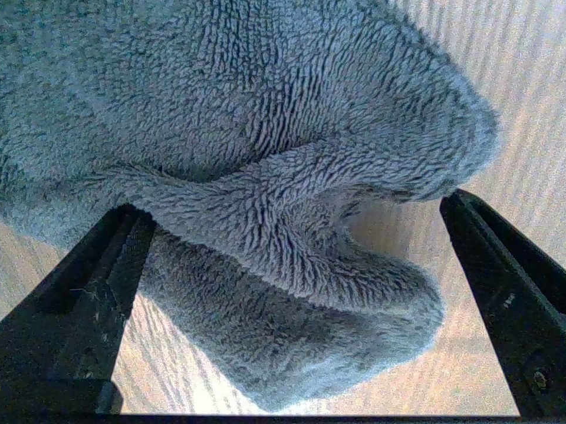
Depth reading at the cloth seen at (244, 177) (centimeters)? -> Along the camera's viewing axis, the cloth seen at (244, 177) is 11.1 centimeters out.
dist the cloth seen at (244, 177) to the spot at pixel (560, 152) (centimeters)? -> From the cloth seen at (244, 177) to the spot at pixel (560, 152) it is 11.1 centimeters.
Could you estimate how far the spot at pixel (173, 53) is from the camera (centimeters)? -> Along the camera's viewing axis, the spot at pixel (173, 53) is 9.9 centimeters out.
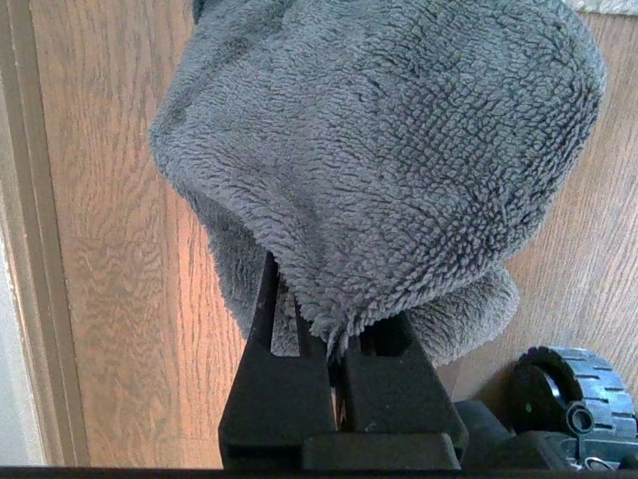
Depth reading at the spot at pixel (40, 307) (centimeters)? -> Along the camera's viewing axis, the spot at pixel (40, 307) is 43.4 centimeters out.
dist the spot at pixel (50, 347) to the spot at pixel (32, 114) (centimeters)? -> From the spot at pixel (50, 347) to the spot at pixel (32, 114) it is 25.4 centimeters.
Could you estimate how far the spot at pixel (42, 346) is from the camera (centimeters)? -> Along the camera's viewing axis, the spot at pixel (42, 346) is 44.5 centimeters out.
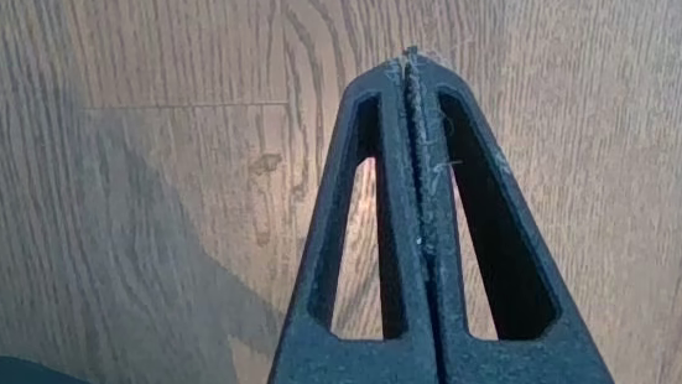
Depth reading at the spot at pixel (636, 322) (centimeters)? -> Along the camera's viewing axis, the spot at pixel (636, 322) is 53.5 centimeters out.
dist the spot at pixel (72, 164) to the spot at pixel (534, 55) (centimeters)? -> From the spot at pixel (72, 164) to the spot at pixel (534, 55) it is 28.8 centimeters.
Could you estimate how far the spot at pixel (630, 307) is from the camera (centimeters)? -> Along the camera's viewing axis, the spot at pixel (630, 307) is 52.9 centimeters out.
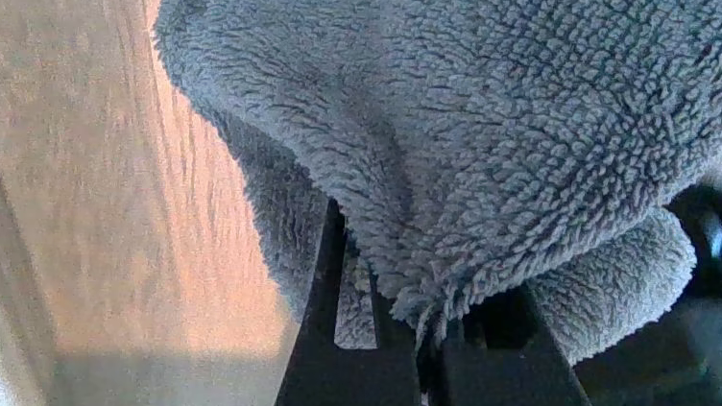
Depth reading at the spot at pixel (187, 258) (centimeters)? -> Along the camera's viewing axis, the spot at pixel (187, 258) is 57.2 centimeters out.
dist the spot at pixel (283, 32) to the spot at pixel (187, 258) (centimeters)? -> From the spot at pixel (283, 32) to the spot at pixel (187, 258) it is 47.8 centimeters.
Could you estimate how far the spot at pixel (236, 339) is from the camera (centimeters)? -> Along the camera's viewing axis, the spot at pixel (236, 339) is 64.8 centimeters out.
